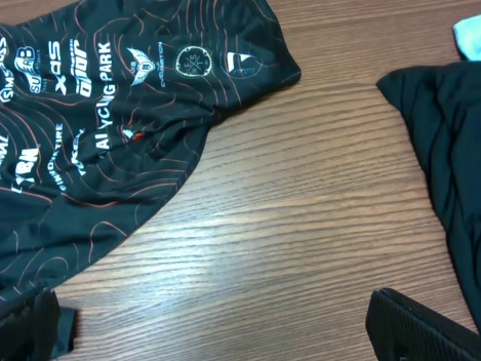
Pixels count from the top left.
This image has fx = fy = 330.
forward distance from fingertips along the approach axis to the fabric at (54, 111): 27.7 centimeters
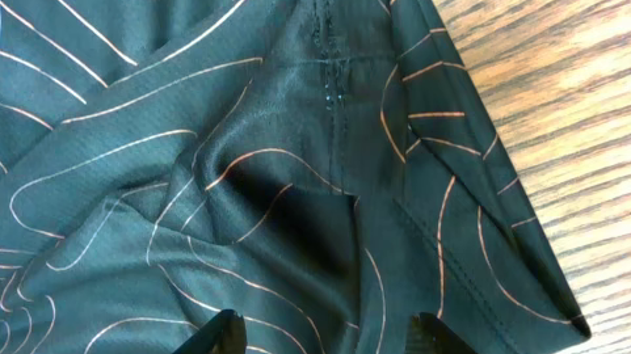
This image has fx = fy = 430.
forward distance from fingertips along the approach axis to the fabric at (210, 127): 5.5 centimeters
